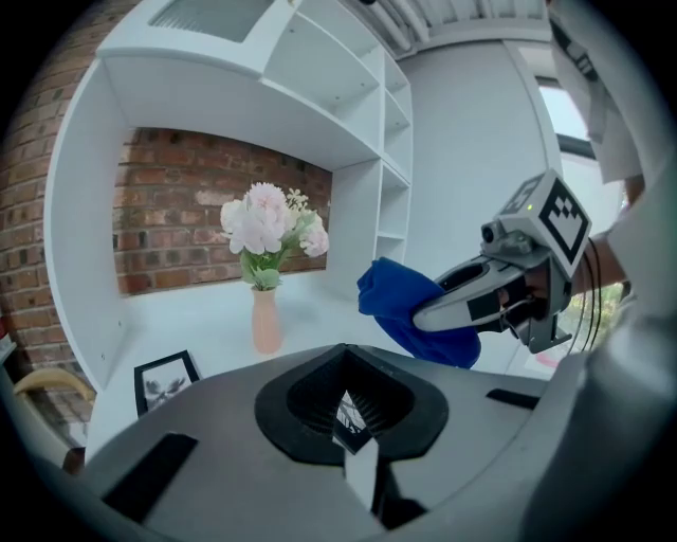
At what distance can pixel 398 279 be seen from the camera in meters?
0.134

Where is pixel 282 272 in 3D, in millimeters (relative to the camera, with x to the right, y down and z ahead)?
(-236, 17, 620)

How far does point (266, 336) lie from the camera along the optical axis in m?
0.263

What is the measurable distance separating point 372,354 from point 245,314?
0.422 m

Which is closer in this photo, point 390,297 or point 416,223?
point 390,297

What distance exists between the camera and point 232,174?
399 millimetres

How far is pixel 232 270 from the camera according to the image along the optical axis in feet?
1.539

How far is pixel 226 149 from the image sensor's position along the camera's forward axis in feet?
1.185

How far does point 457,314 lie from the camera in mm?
111

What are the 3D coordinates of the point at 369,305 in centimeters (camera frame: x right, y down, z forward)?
(2.5, 3.4, 14.1)

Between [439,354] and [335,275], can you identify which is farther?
[335,275]

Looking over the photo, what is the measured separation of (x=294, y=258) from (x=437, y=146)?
1122 mm

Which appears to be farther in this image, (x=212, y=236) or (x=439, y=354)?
(x=212, y=236)

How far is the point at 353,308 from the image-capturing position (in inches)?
20.12

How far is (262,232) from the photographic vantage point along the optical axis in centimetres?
15.6

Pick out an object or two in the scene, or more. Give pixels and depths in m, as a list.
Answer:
- pink vase (267, 321): 0.263 m

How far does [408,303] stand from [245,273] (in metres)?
0.225

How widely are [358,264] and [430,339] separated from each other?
43.2cm
